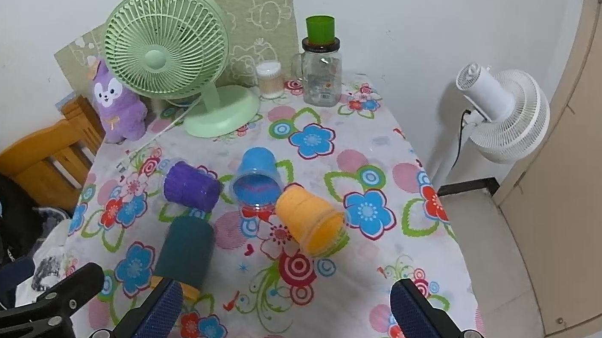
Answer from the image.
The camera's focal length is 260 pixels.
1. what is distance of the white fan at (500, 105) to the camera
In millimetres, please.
About 464 mm
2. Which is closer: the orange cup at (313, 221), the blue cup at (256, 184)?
The orange cup
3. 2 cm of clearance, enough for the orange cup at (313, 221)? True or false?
False
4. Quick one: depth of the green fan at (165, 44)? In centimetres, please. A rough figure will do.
About 29 cm
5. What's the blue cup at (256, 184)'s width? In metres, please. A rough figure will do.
About 0.07 m
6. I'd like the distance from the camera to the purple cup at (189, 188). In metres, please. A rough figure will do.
About 0.37 m
